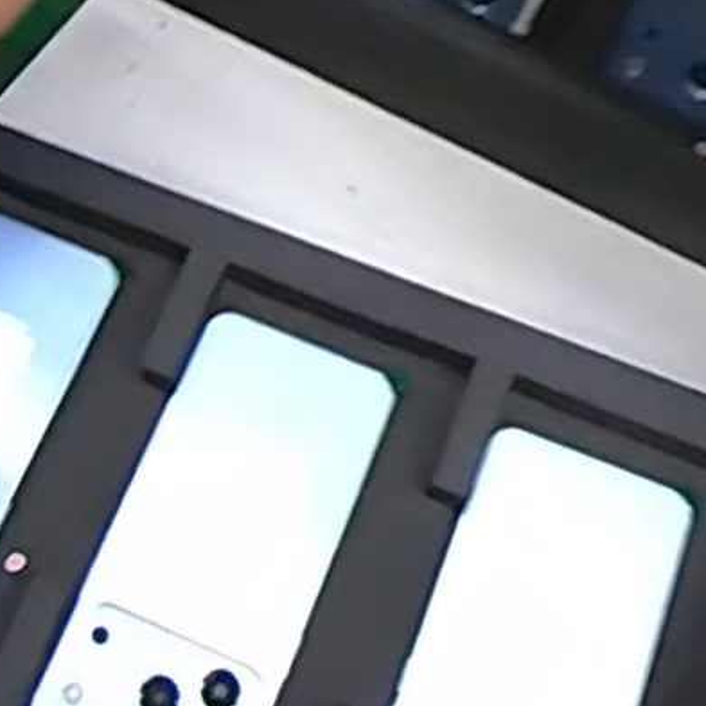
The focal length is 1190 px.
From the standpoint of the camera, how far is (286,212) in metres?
0.49

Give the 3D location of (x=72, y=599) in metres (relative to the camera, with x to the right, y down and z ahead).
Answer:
(-0.097, 0.085, 0.410)

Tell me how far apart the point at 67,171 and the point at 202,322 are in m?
0.08

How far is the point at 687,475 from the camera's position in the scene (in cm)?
44.2

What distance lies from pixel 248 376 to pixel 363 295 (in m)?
0.05

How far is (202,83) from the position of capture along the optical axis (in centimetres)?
51.2

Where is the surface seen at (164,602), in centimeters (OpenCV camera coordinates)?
(-6.6, 8.6, 41.4)

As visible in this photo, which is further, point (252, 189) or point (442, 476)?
point (252, 189)

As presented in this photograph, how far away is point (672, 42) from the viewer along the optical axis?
0.49m

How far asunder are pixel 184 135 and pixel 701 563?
265mm

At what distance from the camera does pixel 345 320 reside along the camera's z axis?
1.450 ft

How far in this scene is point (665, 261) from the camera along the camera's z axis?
51.7 centimetres

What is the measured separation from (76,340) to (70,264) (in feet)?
0.10

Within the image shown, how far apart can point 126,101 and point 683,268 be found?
248mm

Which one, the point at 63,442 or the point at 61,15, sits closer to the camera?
the point at 63,442

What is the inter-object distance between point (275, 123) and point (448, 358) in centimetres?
14.2

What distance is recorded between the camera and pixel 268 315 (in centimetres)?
44.1

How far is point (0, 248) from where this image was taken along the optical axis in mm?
445

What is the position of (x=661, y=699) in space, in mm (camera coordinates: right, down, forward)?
(104, 116, 421)

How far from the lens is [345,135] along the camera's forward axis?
517 millimetres
